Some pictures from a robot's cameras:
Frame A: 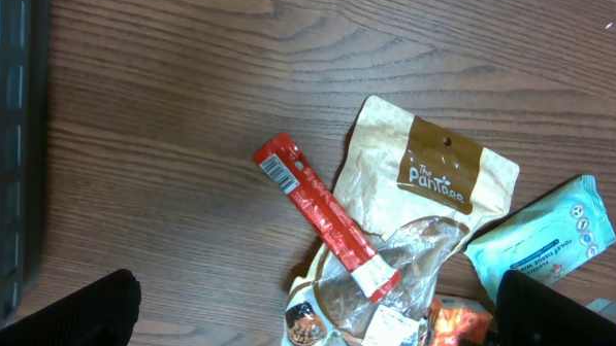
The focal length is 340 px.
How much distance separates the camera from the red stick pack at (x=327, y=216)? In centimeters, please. I'd estimate 26.8 centimetres.
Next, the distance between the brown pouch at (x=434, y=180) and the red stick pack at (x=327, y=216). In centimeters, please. I get 8.9 centimetres.
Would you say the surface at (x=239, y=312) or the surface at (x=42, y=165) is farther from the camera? Farther: the surface at (x=239, y=312)
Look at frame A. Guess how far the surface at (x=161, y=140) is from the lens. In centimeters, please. Depth: 25.9 centimetres.
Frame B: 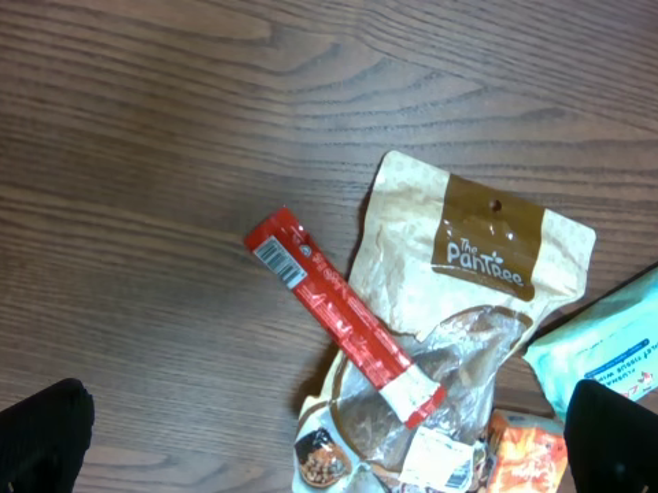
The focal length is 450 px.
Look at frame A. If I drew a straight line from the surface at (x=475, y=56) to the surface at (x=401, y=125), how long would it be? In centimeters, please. My estimate is 8.2 centimetres.
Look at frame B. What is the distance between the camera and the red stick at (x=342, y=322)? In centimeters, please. It's 27.0 centimetres away.
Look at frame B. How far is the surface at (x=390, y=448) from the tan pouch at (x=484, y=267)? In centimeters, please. ~12.8 centimetres
